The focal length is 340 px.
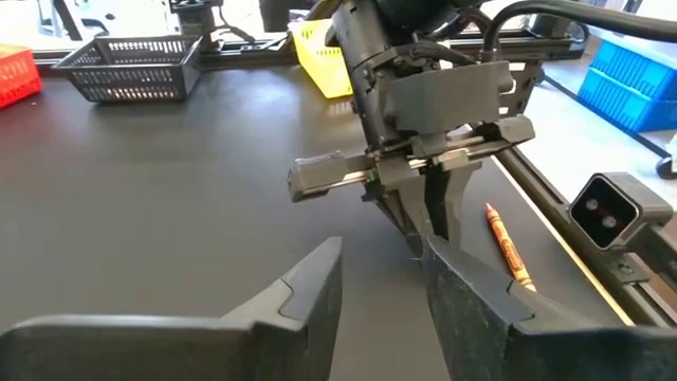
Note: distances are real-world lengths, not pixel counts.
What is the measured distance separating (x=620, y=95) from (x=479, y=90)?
2.600 m

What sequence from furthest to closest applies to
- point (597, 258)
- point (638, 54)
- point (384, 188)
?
1. point (638, 54)
2. point (597, 258)
3. point (384, 188)

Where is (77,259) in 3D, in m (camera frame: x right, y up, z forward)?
(-0.200, -0.050, 0.257)

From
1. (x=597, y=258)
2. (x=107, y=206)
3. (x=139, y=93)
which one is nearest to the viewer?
(x=597, y=258)

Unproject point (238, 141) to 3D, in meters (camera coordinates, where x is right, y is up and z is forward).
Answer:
(-0.115, 0.058, 0.381)

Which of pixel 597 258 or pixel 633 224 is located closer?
pixel 633 224

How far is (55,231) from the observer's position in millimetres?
279

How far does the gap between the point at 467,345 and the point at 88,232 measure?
313mm

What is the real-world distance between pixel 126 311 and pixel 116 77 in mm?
324

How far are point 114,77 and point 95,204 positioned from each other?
20.1 centimetres

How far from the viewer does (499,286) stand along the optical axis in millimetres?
70

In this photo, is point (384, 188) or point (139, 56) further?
point (139, 56)

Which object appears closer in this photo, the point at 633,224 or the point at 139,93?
the point at 633,224

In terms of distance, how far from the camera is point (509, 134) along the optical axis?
0.777 feet

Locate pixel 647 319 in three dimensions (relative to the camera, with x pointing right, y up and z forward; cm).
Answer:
(20.0, -8.2, 22.2)

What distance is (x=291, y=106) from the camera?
1.458 feet

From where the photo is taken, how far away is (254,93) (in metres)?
0.470

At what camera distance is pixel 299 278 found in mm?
75

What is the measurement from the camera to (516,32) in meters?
0.619

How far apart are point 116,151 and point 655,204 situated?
0.471m

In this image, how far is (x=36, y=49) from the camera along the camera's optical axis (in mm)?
563

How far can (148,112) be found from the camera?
1.413 ft

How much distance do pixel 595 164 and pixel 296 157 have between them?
200.3 cm
